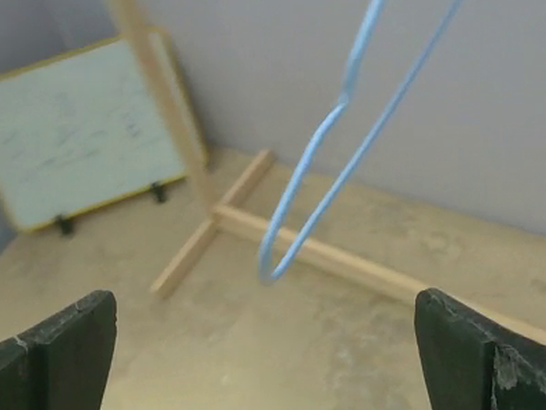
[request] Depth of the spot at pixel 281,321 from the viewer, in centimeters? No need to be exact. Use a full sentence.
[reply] Along the camera's viewing axis, the spot at pixel 281,321 is 64 centimeters out.
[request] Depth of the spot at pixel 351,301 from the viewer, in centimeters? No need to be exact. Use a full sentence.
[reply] Along the camera's viewing axis, the spot at pixel 351,301 is 64 centimeters out.
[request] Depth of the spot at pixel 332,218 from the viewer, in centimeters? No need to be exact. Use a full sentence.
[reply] Along the camera's viewing axis, the spot at pixel 332,218 is 73 centimeters out.
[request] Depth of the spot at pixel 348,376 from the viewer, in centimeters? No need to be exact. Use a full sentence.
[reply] Along the camera's viewing axis, the spot at pixel 348,376 is 58 centimeters out.
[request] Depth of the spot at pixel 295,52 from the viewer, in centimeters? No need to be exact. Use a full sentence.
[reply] Along the camera's viewing axis, the spot at pixel 295,52 is 66 centimeters out.
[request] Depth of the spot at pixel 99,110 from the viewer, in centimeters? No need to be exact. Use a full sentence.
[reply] Along the camera's viewing axis, the spot at pixel 99,110 is 76 centimeters out.
